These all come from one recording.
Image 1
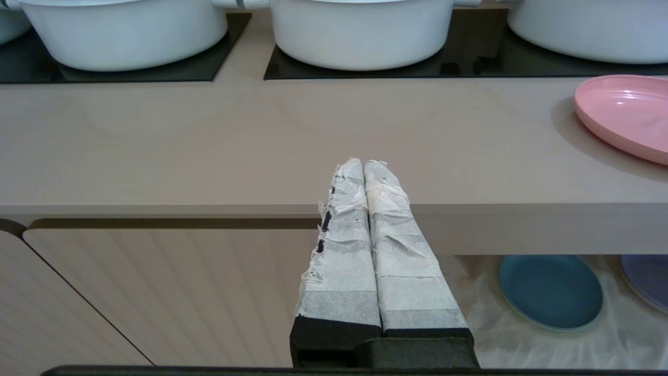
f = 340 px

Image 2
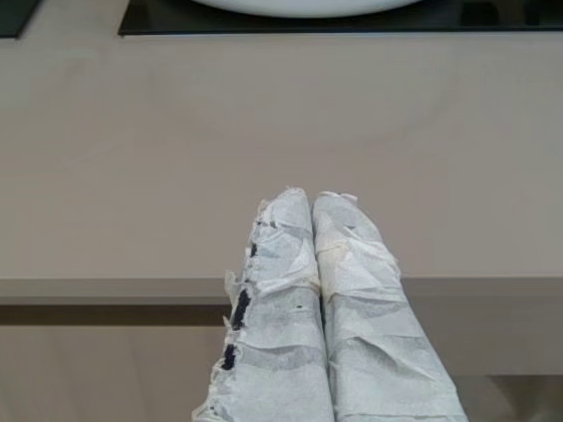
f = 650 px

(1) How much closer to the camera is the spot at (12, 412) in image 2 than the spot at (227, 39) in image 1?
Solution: 196 millimetres.
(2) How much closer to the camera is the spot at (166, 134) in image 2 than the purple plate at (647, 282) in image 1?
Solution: 244 millimetres.
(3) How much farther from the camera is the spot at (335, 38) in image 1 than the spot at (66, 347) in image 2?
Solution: 111 millimetres.
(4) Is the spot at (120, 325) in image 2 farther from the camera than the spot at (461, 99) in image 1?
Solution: Nope.
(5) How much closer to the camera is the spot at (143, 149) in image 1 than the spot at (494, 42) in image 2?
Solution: 90 millimetres.
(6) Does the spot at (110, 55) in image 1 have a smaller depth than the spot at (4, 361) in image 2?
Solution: Nope.
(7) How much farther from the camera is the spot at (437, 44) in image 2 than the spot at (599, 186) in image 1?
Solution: 141 millimetres.
